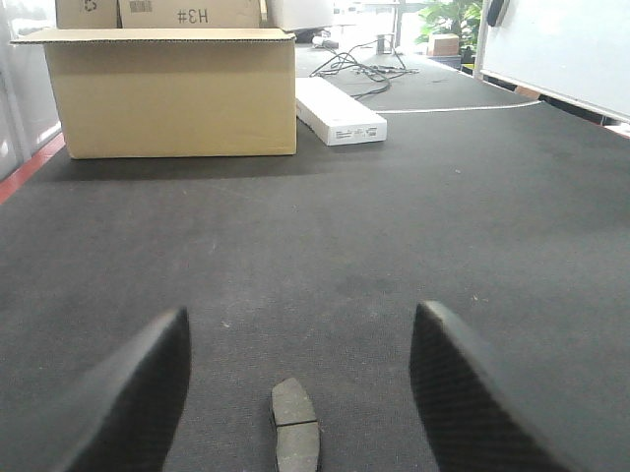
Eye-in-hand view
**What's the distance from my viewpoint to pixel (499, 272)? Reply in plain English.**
Measured from the camera, pixel (499, 272) is 58.8 centimeters away.

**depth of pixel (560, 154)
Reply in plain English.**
The z-distance from the camera to pixel (560, 154) is 99.0 centimeters.

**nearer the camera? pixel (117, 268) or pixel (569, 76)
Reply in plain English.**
Between pixel (117, 268) and pixel (569, 76), the one that comes first in depth is pixel (117, 268).

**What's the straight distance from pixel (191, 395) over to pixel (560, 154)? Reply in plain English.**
The segment joining pixel (191, 395) and pixel (560, 154) has a length of 88.4 centimeters.

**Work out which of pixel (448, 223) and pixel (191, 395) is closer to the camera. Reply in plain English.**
Of pixel (448, 223) and pixel (191, 395), the one in front from the camera's view is pixel (191, 395).

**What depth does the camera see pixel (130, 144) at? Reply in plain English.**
Looking through the camera, pixel (130, 144) is about 95.5 centimeters away.

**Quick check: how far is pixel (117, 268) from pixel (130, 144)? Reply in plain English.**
Between pixel (117, 268) and pixel (130, 144), the distance is 42.6 centimeters.

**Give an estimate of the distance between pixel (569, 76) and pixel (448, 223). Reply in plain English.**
As the crow flies, pixel (569, 76) to pixel (448, 223) is 89.0 centimeters.

